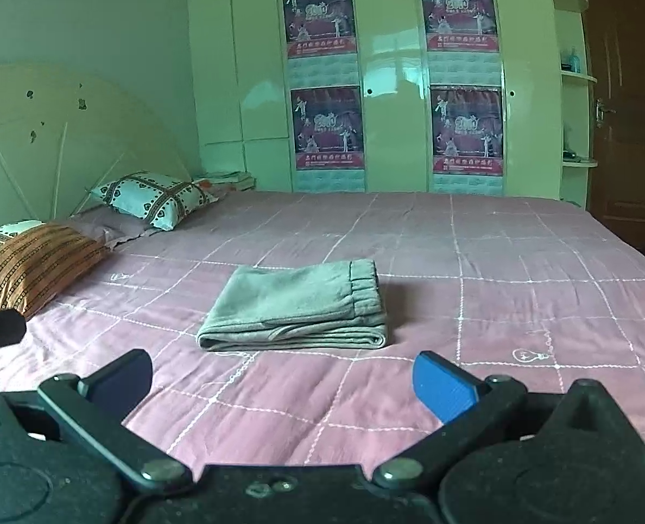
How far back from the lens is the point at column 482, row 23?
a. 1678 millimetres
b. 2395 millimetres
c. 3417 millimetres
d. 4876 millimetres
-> a
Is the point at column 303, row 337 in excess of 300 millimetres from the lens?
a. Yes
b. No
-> a
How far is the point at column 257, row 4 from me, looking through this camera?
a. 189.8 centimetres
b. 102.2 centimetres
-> a
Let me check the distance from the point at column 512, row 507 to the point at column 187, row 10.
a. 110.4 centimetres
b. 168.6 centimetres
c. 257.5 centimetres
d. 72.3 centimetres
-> c
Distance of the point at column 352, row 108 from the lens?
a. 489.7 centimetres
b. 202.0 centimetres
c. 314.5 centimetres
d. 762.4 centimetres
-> b
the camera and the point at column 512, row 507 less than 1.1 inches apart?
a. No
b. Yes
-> a
